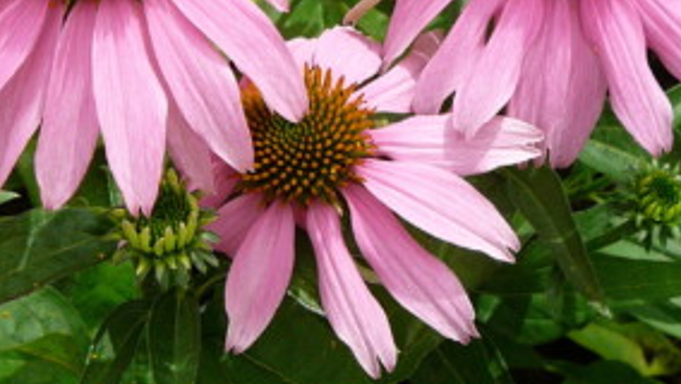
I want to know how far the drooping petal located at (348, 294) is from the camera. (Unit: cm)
approx. 40cm
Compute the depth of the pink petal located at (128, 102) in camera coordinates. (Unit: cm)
approx. 38cm
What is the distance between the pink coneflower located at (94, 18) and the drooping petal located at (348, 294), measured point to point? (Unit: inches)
approx. 3in
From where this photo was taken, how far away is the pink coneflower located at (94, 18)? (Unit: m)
approx. 0.39m
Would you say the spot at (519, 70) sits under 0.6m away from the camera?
yes
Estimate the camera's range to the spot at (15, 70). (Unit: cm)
approx. 39cm
